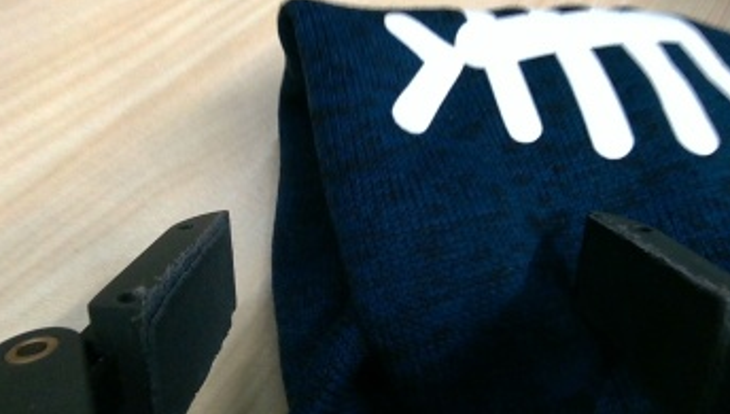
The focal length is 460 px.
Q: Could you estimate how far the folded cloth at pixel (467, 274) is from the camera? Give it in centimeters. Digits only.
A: 8.2
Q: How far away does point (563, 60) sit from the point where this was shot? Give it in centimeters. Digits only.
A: 11.2
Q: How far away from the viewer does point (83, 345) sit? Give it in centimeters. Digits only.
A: 6.0
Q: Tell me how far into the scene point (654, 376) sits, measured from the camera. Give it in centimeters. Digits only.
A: 7.1
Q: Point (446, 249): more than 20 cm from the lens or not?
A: No
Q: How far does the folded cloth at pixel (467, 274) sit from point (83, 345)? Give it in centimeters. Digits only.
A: 6.0
